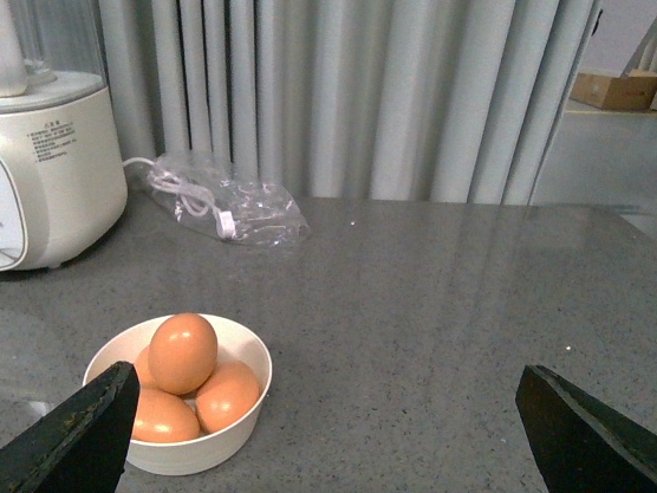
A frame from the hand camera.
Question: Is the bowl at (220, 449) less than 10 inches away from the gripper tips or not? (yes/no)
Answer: yes

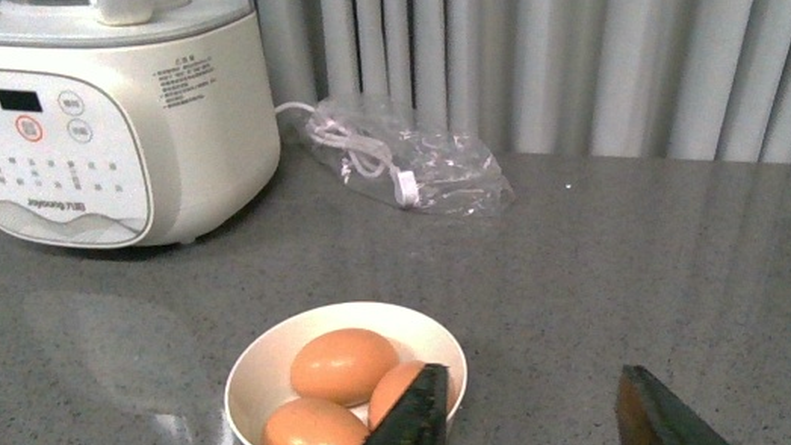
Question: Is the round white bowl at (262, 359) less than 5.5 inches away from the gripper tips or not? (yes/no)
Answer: no

